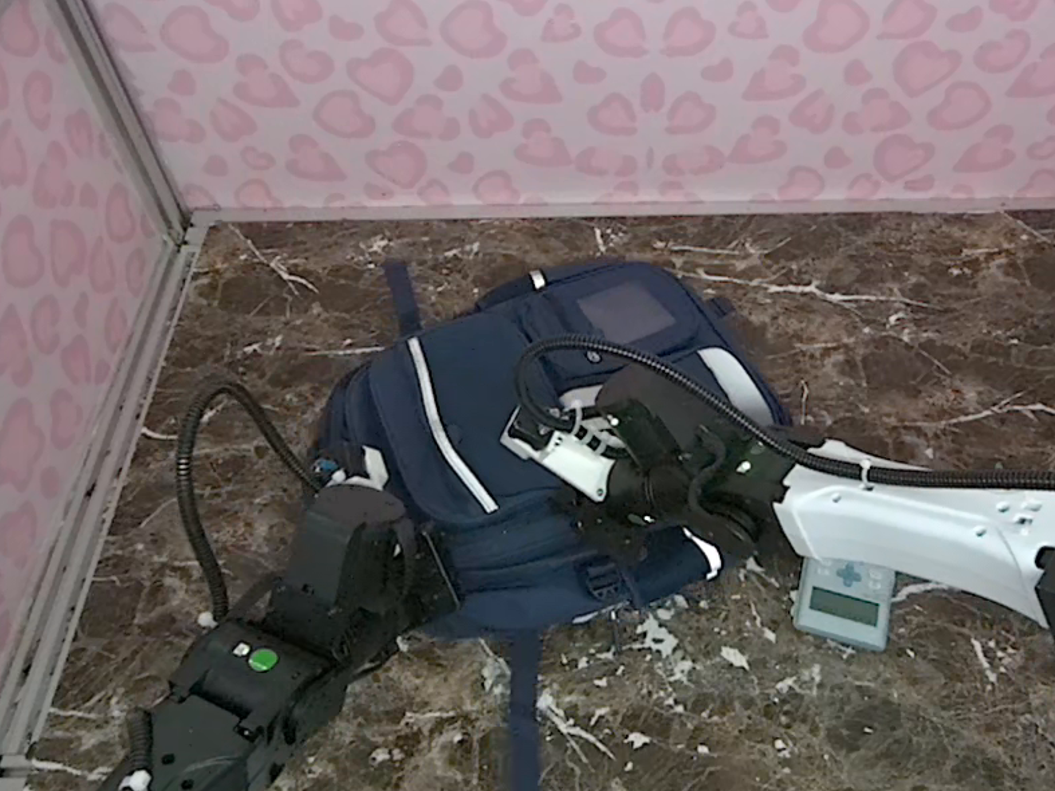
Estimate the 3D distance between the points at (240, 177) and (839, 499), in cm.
90.4
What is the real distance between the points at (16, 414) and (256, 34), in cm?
45.4
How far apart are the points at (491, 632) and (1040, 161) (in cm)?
85.5
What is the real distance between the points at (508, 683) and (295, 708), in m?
0.33
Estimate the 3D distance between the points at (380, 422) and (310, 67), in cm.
43.9
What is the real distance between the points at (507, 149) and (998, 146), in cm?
59.0
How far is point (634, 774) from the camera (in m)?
0.83
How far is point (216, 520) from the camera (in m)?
0.97
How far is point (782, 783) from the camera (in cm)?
81.8
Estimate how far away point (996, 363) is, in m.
1.09
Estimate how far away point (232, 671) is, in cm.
57.3
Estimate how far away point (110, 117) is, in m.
1.11
